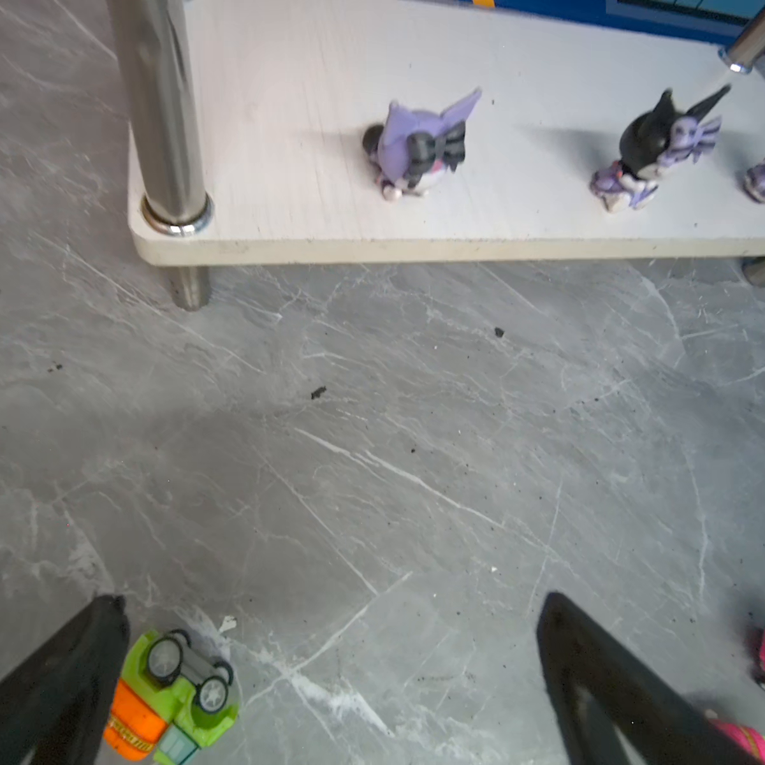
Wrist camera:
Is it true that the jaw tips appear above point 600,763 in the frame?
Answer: Yes.
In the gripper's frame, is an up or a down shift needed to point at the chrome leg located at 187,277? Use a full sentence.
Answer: To aim directly at the chrome leg located at 187,277, the end effector must shift, in its own frame, up.
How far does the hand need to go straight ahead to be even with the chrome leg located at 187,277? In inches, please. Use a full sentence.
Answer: Measured along the approach axis, the fingertips are short of the chrome leg located at 187,277 by 6.3 inches.
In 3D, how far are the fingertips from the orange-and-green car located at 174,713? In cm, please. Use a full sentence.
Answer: From the fingertips, the distance to the orange-and-green car located at 174,713 comes to 10.8 centimetres.
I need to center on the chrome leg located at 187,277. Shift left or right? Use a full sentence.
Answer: The chrome leg located at 187,277 lies to the gripper's left.
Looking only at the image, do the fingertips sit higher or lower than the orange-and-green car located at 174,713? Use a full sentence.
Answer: The fingertips are higher in the image.
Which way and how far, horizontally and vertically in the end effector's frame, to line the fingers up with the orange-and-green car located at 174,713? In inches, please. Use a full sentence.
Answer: To line the gripper up with the orange-and-green car located at 174,713 in its own frame, it should move 2.2 inches left and 3.4 inches down.
